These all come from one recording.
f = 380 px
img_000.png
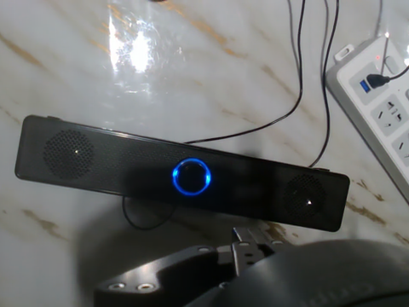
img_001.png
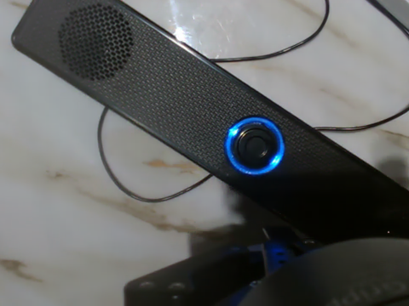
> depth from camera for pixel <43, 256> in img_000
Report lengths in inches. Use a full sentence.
Seen from the camera, pixel <43, 256> in img_000 lies at a depth of 16.2 inches.
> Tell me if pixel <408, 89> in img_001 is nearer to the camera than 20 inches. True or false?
True.
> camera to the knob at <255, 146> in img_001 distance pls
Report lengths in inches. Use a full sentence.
Along the camera's viewing axis, the knob at <255, 146> in img_001 is 9.3 inches out.
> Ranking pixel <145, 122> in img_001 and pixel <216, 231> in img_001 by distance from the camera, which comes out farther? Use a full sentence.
Measured from the camera, the farther of pixel <145, 122> in img_001 and pixel <216, 231> in img_001 is pixel <216, 231> in img_001.
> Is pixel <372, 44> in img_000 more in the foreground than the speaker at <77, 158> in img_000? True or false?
False.
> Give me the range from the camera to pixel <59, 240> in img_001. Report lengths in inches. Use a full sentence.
Pixel <59, 240> in img_001 sits 11.9 inches from the camera.
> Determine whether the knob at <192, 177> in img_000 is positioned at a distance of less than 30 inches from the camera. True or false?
True.
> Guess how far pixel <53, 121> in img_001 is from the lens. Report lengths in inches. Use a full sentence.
The estimated depth of pixel <53, 121> in img_001 from the camera is 11.6 inches.
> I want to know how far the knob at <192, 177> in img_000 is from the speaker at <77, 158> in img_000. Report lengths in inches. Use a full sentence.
The knob at <192, 177> in img_000 and the speaker at <77, 158> in img_000 are 4.3 inches apart.
